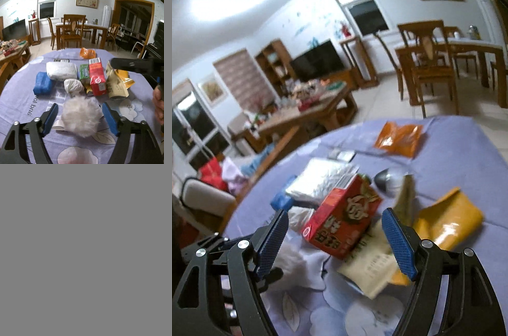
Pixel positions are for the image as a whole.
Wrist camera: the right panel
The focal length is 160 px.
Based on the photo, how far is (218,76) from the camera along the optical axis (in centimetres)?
235.8

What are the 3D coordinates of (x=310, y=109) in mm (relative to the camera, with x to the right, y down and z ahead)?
(-324, -668, 1711)

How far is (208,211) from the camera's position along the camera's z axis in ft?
2.13

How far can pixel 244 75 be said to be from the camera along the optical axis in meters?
2.90

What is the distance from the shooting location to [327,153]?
1.215ft

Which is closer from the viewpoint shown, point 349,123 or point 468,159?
point 468,159

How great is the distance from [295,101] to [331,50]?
5.085 feet

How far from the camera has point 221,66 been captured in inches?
92.93

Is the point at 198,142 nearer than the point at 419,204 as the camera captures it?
No

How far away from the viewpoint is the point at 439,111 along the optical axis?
145.9 cm

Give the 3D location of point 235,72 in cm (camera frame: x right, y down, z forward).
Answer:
(-244.0, -232.1, 269.8)

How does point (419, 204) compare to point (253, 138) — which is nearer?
point (419, 204)

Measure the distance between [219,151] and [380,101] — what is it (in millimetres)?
3246

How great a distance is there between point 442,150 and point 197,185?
3.328 feet

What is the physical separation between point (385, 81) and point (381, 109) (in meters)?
1.27

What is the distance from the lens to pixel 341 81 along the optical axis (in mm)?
1984

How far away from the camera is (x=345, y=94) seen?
6.291 ft
